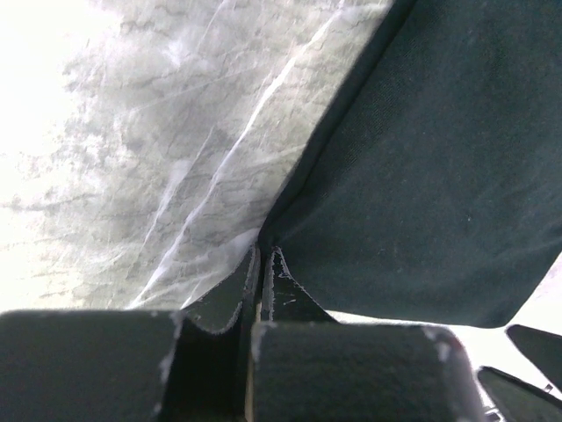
Out of the surface at column 386, row 80 and the surface at column 420, row 253, which is closer in?

surface at column 386, row 80

Quick one: depth of the surface at column 82, row 191? I need it in inches. Digits only.

4.3

Which is closer to the camera if you compare the surface at column 312, row 172 and the surface at column 235, row 18?

surface at column 235, row 18

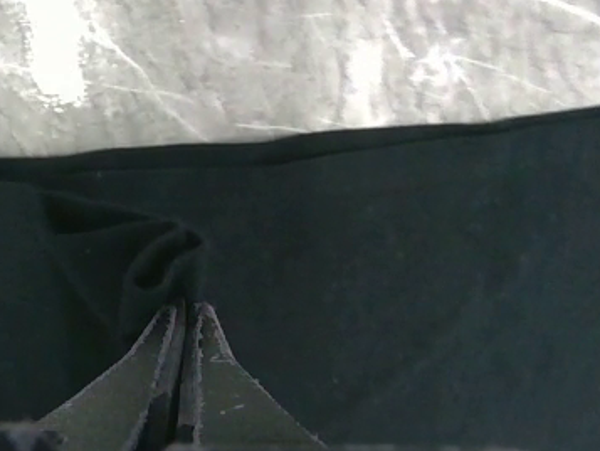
Out of the surface at column 221, row 433 and the surface at column 189, row 96, which is closer in?

surface at column 221, row 433

Quick one: depth of the surface at column 535, row 433? I need it in inches. Digits only.

14.2

Which is closer to the camera if you compare the surface at column 550, row 238 and the surface at column 121, row 416?

surface at column 121, row 416

